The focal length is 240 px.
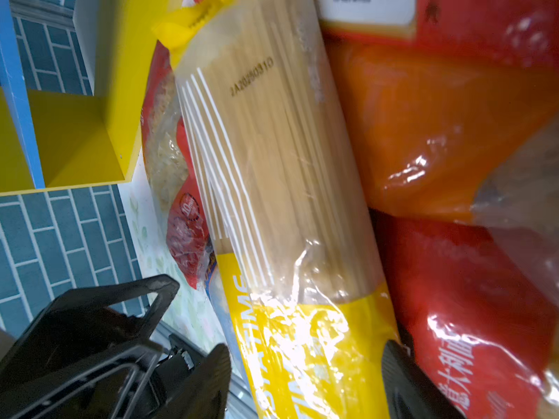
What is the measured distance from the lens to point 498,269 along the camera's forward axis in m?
0.085

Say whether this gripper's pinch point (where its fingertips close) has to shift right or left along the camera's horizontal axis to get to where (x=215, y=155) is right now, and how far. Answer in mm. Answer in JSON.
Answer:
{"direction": "left", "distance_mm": 40}

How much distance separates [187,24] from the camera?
136mm

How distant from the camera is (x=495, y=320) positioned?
0.283 ft

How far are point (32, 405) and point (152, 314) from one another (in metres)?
0.070

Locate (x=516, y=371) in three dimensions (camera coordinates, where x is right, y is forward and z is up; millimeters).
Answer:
(95, 84, -61)

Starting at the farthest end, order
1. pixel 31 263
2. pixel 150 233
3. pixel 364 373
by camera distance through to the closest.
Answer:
1. pixel 31 263
2. pixel 150 233
3. pixel 364 373

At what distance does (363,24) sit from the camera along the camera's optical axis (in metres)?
0.098

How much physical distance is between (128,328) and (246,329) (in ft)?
0.279

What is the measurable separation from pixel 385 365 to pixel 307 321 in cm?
3.5

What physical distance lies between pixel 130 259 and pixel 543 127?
85.5 cm

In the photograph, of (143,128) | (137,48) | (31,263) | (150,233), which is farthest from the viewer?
(31,263)

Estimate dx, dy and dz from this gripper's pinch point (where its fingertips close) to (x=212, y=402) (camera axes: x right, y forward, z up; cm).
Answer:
(-3.0, -1.6, -0.4)

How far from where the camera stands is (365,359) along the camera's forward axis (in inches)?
3.64

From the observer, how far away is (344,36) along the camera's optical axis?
10.8 cm

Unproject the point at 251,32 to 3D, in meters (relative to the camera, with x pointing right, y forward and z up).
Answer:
(-0.012, 0.107, 0.071)

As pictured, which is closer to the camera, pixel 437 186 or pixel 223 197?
pixel 437 186

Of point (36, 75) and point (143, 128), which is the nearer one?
point (143, 128)

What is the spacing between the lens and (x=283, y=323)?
11.4 centimetres

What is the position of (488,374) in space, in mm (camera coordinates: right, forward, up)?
(91, 92, -67)

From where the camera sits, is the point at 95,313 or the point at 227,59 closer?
the point at 227,59

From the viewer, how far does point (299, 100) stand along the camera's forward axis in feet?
0.326

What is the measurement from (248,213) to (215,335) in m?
0.364

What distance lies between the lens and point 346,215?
9.6 centimetres

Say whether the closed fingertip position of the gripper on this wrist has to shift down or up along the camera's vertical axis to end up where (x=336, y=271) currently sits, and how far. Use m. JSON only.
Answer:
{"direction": "up", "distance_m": 0.030}

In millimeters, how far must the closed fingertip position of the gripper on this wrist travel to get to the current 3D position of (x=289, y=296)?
23

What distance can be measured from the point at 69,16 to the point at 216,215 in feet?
2.761
